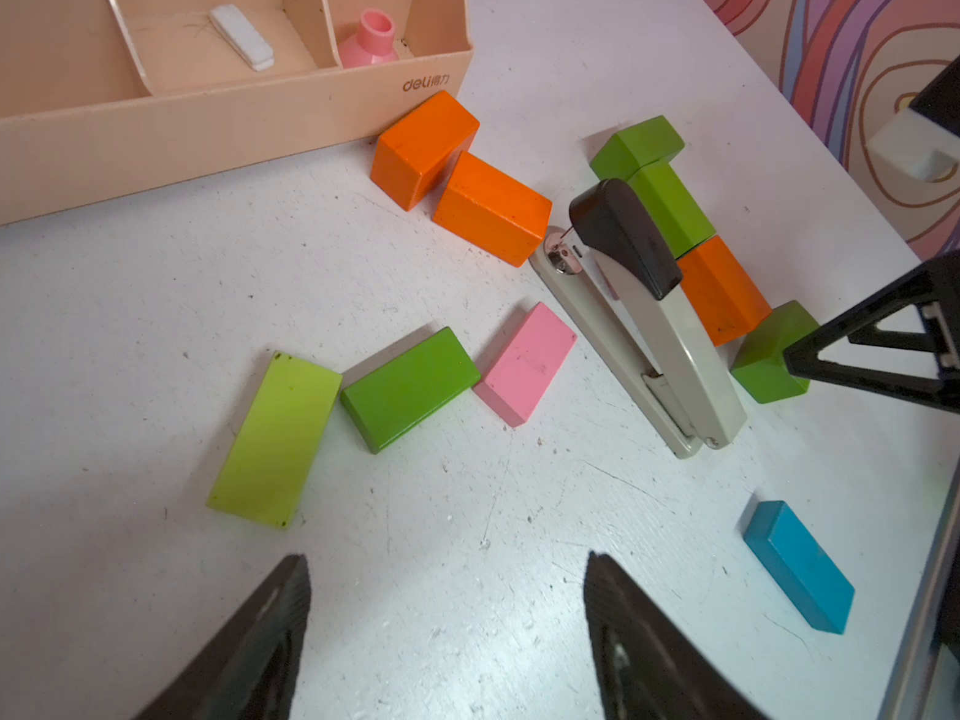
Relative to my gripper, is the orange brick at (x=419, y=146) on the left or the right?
Left

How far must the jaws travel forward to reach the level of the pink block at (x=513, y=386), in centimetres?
10.9 cm

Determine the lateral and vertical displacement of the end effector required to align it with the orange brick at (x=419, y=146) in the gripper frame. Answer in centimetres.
Left by 1.3 cm; up by 7.8 cm

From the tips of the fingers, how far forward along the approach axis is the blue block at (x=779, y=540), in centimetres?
9.2 cm

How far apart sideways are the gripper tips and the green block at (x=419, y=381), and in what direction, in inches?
Left by 0.4 in

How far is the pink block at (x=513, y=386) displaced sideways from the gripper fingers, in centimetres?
Right by 3.4 cm

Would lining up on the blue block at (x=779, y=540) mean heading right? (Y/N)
Y

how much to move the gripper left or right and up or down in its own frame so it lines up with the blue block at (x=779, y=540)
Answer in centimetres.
Right by 18.2 cm; down by 10.0 cm

